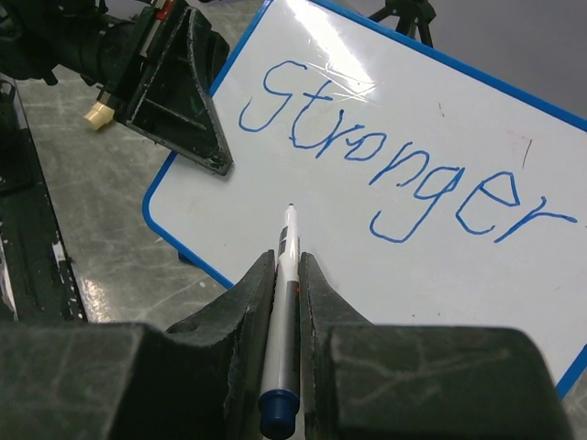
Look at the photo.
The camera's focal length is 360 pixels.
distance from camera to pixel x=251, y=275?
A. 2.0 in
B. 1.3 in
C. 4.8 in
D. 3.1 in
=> C
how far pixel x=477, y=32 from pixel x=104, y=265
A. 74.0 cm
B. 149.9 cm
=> A
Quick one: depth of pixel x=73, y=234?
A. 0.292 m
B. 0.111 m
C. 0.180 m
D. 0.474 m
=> D
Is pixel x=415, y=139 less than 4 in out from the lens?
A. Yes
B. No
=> B
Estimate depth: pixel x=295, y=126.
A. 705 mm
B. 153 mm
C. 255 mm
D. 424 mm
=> C
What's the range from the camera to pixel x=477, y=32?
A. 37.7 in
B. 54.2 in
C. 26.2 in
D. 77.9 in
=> C
